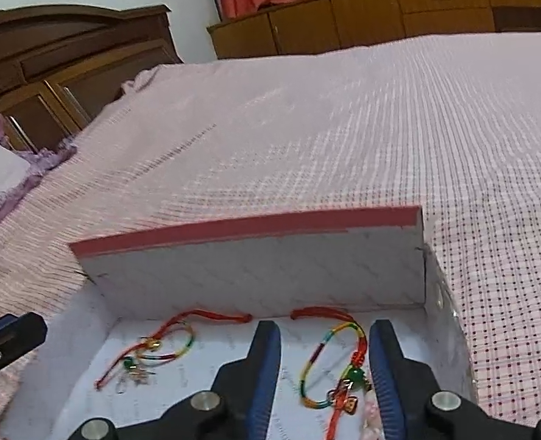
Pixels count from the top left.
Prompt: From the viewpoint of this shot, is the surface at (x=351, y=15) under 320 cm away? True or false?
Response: true

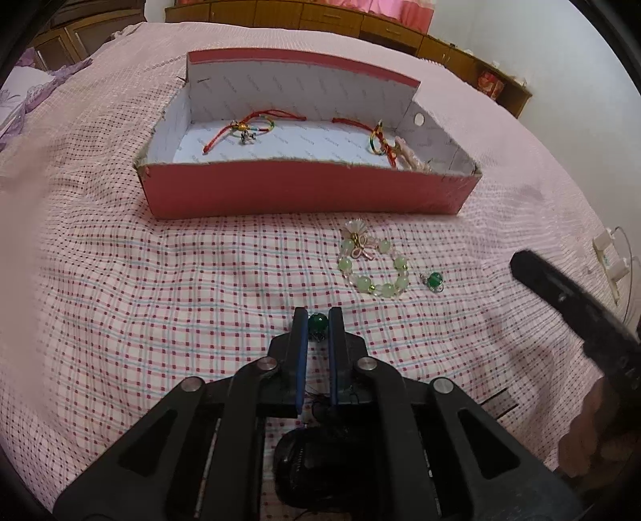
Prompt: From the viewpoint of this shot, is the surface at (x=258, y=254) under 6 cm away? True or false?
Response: false

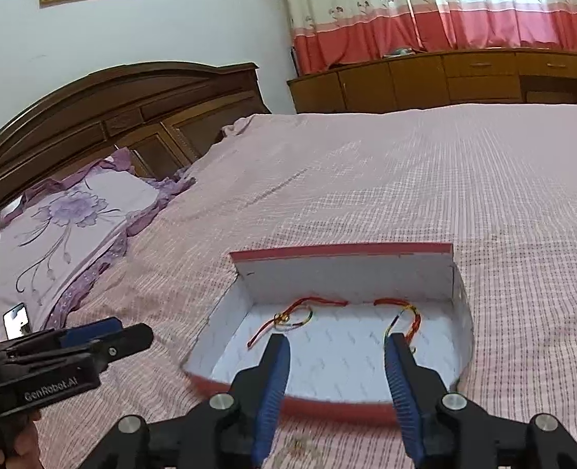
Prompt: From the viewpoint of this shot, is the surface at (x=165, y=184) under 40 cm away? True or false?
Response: false

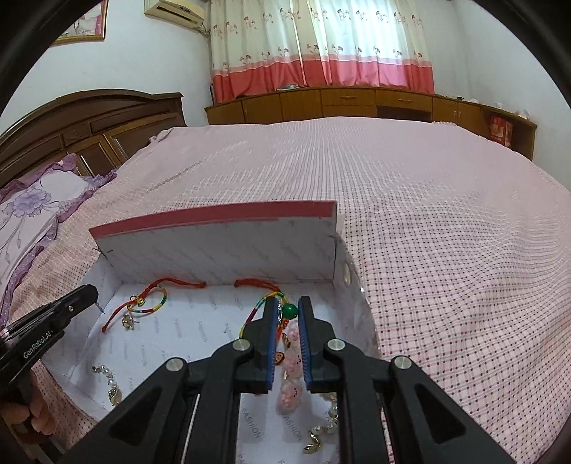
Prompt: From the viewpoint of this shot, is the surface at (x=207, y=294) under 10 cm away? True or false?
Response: false

